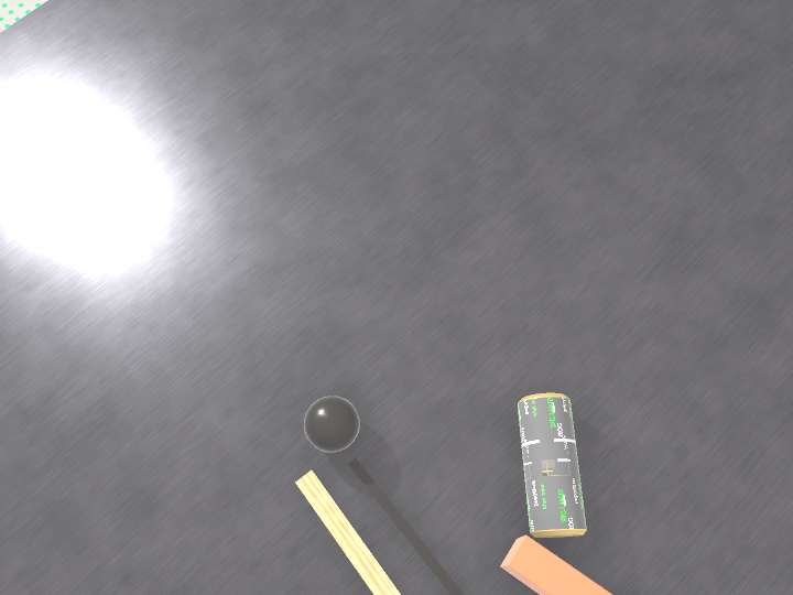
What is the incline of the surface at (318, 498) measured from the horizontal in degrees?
0°
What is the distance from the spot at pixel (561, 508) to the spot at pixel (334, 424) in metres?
0.229 meters
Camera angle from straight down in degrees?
21°
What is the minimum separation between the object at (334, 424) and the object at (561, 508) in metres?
0.162 meters
